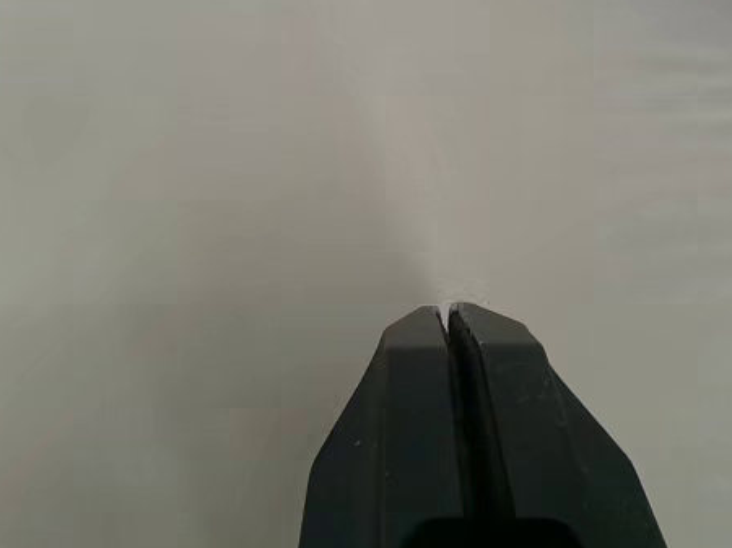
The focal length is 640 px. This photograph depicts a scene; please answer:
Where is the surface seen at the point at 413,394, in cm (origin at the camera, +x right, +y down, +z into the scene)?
(0.5, 1.3, 6.7)

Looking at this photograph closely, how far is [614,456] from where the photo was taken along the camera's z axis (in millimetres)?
63

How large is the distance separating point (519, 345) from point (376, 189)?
0.071m

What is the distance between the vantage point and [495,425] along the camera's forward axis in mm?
64

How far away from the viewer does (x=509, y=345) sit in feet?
0.243

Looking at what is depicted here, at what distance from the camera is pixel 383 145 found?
0.147 m

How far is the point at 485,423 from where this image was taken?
6.6 centimetres

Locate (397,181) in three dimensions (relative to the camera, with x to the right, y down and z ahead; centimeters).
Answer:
(0.7, -2.0, 14.2)

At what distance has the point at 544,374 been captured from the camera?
2.74 inches

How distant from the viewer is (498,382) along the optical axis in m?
0.068

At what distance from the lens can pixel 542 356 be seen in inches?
2.85

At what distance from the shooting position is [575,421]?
0.214ft

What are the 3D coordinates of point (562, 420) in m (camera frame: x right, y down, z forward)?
(0.020, 0.015, 0.065)

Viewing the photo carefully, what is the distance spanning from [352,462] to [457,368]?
0.021 meters
